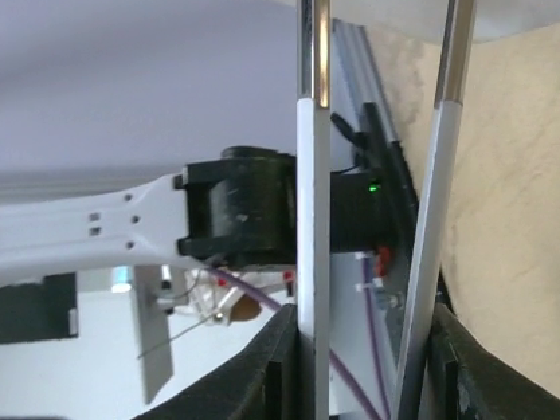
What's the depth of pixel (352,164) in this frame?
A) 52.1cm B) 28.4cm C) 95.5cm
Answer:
A) 52.1cm
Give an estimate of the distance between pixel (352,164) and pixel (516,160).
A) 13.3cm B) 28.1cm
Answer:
B) 28.1cm
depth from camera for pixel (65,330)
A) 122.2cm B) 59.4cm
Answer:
A) 122.2cm
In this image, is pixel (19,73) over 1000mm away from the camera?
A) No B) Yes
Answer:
A) No
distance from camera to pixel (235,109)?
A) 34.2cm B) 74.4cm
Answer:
B) 74.4cm
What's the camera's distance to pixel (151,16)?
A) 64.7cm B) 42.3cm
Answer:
A) 64.7cm
